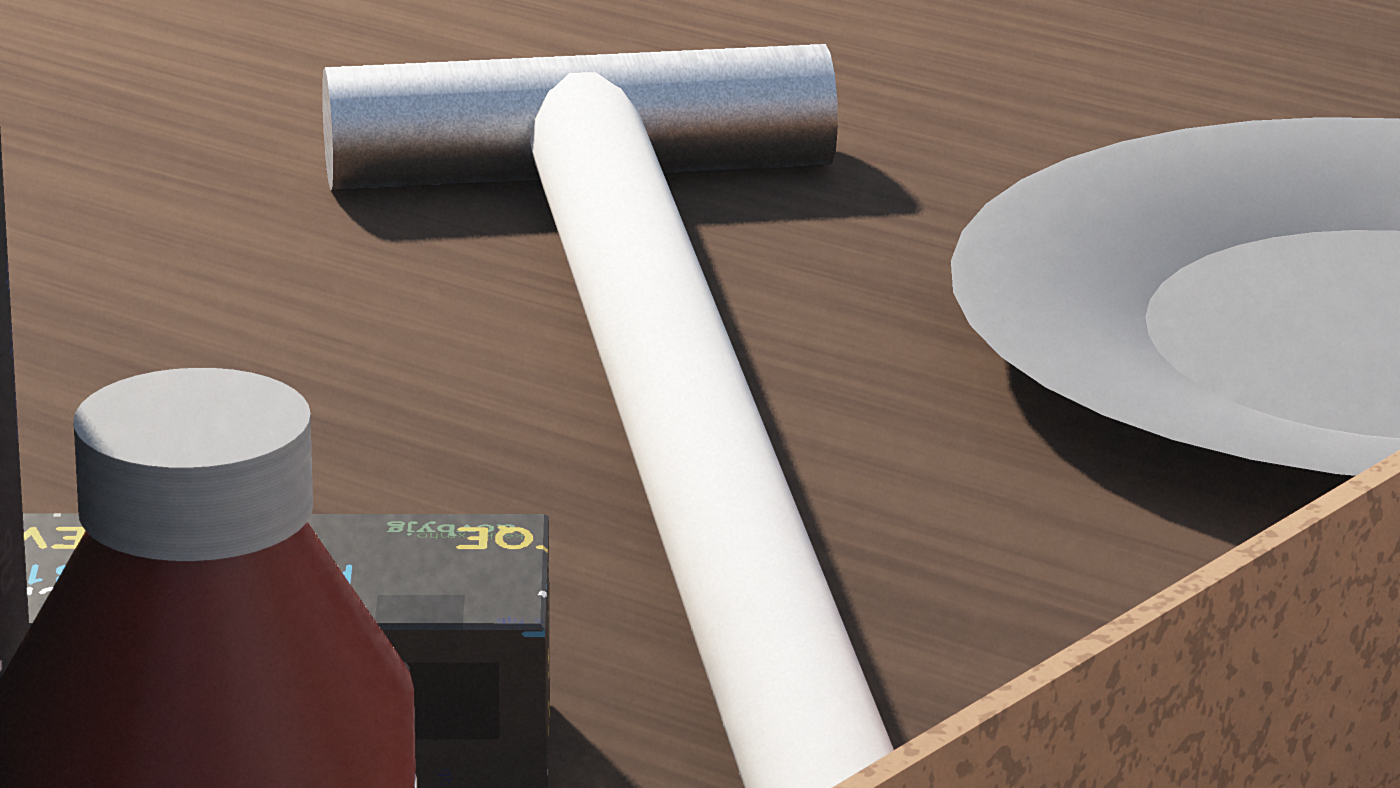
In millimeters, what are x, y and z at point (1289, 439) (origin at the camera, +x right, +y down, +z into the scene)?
(111, 9, 867)

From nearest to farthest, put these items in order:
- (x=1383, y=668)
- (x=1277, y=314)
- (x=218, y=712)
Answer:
(x=218, y=712)
(x=1383, y=668)
(x=1277, y=314)

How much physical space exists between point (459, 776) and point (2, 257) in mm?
173

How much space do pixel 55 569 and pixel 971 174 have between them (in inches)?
12.46

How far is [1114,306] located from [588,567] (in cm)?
14.8

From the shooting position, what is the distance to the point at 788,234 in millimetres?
985

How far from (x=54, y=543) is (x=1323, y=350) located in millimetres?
281

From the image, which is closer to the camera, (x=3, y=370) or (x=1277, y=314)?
(x=3, y=370)

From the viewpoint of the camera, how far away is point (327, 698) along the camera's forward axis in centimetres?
58.8

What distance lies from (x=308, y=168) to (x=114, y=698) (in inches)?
17.47

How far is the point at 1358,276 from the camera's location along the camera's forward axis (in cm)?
95.7

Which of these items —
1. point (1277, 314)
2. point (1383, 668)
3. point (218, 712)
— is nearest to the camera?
point (218, 712)

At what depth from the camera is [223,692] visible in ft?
1.91

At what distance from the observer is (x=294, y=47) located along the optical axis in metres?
1.09

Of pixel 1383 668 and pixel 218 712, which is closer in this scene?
pixel 218 712

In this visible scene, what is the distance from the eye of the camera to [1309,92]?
1.06m

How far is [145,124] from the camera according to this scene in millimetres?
1040

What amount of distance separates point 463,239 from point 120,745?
1.338 feet

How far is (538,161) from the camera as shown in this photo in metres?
0.98

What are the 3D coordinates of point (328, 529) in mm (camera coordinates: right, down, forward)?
(-62, 23, 773)

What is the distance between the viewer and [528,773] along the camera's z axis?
29.67 inches

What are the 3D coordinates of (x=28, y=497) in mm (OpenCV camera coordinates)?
(-126, 19, 866)
